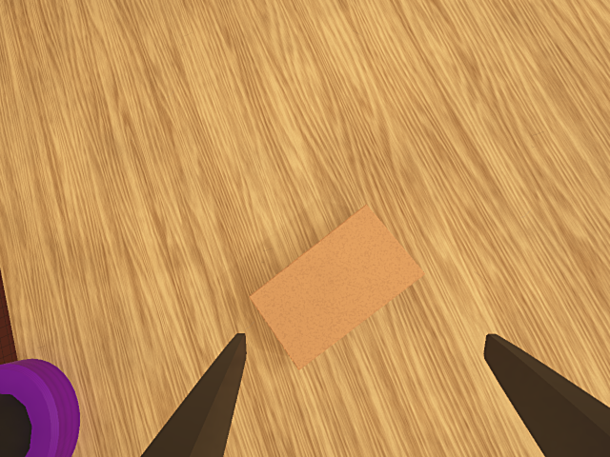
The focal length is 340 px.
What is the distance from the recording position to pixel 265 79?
0.848ft

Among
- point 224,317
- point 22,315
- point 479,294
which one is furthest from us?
point 22,315

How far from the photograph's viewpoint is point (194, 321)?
24.0 centimetres

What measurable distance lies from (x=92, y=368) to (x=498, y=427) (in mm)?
269

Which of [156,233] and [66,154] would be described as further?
[66,154]

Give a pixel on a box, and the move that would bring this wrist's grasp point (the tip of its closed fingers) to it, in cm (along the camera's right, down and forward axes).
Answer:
(335, 286), offset (-0.2, -0.4, 8.9)

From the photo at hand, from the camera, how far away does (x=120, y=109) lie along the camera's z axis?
0.279 metres

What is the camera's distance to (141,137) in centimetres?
27.1

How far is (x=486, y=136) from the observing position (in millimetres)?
222

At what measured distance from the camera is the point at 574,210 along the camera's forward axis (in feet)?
0.676

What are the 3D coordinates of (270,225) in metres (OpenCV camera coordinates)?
(-0.024, -0.002, 0.240)

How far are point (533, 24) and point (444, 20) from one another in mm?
56

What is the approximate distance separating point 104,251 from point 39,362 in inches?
3.60

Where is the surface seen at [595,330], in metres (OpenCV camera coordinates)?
(0.164, 0.058, 0.195)

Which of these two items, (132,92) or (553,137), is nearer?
(553,137)

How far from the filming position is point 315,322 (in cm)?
20.1

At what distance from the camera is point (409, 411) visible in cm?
20.6
